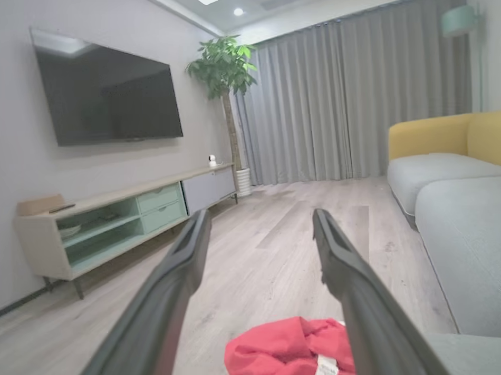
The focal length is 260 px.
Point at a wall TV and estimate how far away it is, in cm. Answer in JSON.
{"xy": [107, 96], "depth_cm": 188.6}
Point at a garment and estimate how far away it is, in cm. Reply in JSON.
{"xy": [286, 346], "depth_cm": 36.9}
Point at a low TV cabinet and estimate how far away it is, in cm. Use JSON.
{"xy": [123, 223], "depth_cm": 170.9}
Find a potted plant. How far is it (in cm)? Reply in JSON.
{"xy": [223, 63], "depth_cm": 293.7}
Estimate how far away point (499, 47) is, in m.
2.180
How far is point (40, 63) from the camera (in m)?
1.483
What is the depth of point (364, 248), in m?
1.513
